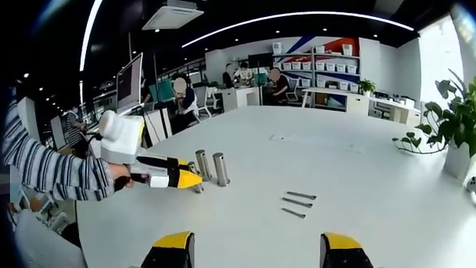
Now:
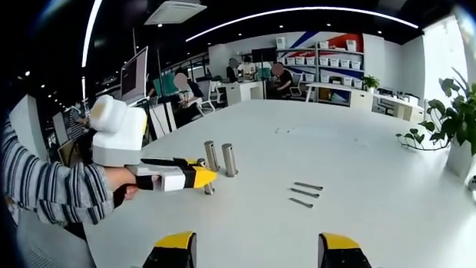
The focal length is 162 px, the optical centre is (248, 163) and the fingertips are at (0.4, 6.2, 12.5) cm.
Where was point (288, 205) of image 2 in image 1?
[280, 215]
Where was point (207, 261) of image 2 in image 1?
[203, 266]
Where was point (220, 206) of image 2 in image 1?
[213, 214]
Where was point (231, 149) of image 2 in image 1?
[222, 158]
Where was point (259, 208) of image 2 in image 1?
[251, 218]
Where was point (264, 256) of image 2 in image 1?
[256, 265]
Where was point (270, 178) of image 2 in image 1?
[263, 187]
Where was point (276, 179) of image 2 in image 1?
[268, 188]
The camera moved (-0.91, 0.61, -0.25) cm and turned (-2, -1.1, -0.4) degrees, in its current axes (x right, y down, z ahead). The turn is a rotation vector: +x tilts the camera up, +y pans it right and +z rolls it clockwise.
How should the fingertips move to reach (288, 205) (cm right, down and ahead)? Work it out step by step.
Match in image 1: (280, 215)
Lens distortion: small
Corrected for the turn = (280, 215) rotated by (2, 1.1, 0.4) degrees = (283, 209)
Disparity in x = 283 - 288 = -5 px, too small to triangulate
Depth ≈ 24.3 cm
Right of the camera ≈ 6.2 cm
Down from the camera ≈ 6.6 cm
Offset = (right, down, depth) - fingertips = (6.2, 6.6, 24.3) - (0.4, 6.2, 12.5) = (5.8, 0.4, 11.8) cm
Between the fingers? no
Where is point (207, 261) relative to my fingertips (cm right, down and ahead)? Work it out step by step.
Match in image 1: (203, 266)
Lens distortion: too large to triangulate
Depth ≈ 16.9 cm
Right of the camera ≈ -5.1 cm
Down from the camera ≈ 12.1 cm
Offset = (right, down, depth) - fingertips = (-5.1, 12.1, 16.9) - (0.4, 6.2, 12.5) = (-5.5, 5.9, 4.4) cm
Between the fingers? no
